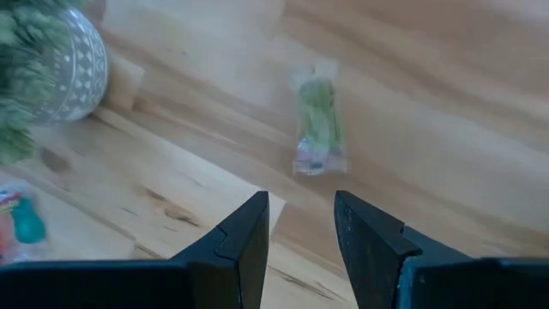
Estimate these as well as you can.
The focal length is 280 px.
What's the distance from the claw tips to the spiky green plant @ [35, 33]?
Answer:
~159 millimetres
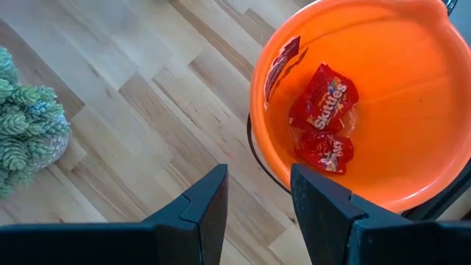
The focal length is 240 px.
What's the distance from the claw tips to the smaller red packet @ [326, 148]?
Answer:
~189 millimetres
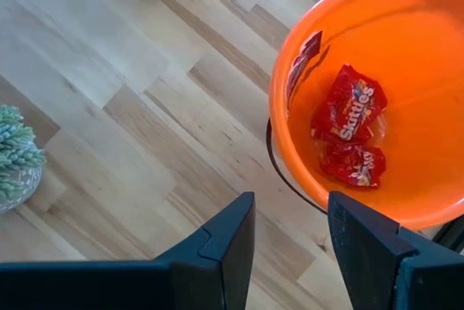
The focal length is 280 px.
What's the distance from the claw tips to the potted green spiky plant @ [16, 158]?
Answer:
~259 millimetres
